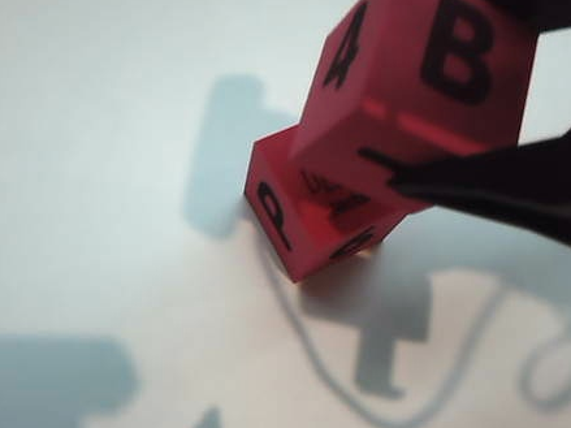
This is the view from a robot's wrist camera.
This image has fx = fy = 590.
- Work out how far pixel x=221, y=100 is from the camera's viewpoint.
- 29.5cm
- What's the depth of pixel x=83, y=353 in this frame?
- 24.2cm
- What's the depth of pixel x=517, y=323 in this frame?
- 27.6cm
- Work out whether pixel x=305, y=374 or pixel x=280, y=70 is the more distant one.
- pixel x=280, y=70
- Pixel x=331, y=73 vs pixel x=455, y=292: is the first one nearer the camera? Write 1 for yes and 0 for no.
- 1
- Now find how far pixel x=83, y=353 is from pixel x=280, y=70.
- 16.6cm
